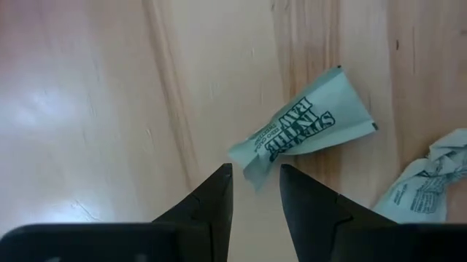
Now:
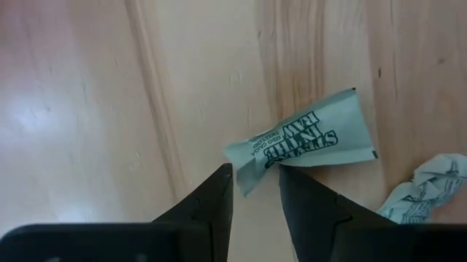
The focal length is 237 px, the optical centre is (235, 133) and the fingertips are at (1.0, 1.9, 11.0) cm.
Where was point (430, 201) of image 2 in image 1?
[446, 176]
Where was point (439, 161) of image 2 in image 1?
[456, 136]
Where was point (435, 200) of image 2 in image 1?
[452, 174]
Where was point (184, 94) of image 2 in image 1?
[197, 76]
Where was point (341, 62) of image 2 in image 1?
[358, 34]
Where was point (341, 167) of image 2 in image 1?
[349, 144]
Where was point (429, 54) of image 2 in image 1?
[450, 25]
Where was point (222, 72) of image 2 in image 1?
[235, 49]
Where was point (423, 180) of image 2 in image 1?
[440, 155]
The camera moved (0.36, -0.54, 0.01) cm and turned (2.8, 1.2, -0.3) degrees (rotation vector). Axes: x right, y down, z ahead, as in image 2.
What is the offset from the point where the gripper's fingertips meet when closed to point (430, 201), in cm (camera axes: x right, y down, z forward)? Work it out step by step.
Match in image 1: (446, 176)
Lens distortion: small
Corrected for the turn = (446, 176) rotated by (-2.8, -1.2, 0.3) degrees = (439, 188)
Shift in y = 188 - 201 = -13 px
Pixels from centre = 188 - 133 = 55 px
Depth = (focal length * move down - pixels from centre * move ahead) / shift = (237 * (-0.54) - 55 * 0.01) / (-13) = (-127.98 - 0.55) / (-13) = -128.53 / (-13) = 9.9 cm
Right of the camera = (x - centre x) * depth / focal length = (430 - 235) * 9.9 / 237 = 8.1 cm
Down from the camera = (y - centre y) * depth / focal length = (201 - 133) * 9.9 / 237 = 2.8 cm
From the fingertips = (right, down, depth) - fingertips = (8.1, 2.8, 9.9) - (1.0, 1.9, 11.0) = (7.1, 0.9, -1.1) cm
Is that point where the fingertips would close? no
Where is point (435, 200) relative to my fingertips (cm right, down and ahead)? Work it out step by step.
Match in image 1: (452, 174)
Lens distortion: small
Corrected for the turn = (452, 174) rotated by (-2.8, -1.2, 0.3) degrees = (445, 186)
Shift in y = 186 - 200 = -14 px
Pixels from centre = 186 - 133 = 53 px
Depth = (focal length * move down - pixels from centre * move ahead) / shift = (237 * (-0.54) - 53 * 0.01) / (-14) = (-127.98 - 0.53) / (-14) = -128.51 / (-14) = 9.2 cm
Right of the camera = (x - centre x) * depth / focal length = (435 - 235) * 9.2 / 237 = 7.8 cm
Down from the camera = (y - centre y) * depth / focal length = (200 - 133) * 9.2 / 237 = 2.6 cm
From the fingertips = (right, down, depth) - fingertips = (7.8, 2.6, 9.2) - (1.0, 1.9, 11.0) = (6.8, 0.7, -1.8) cm
Is that point where the fingertips would close? no
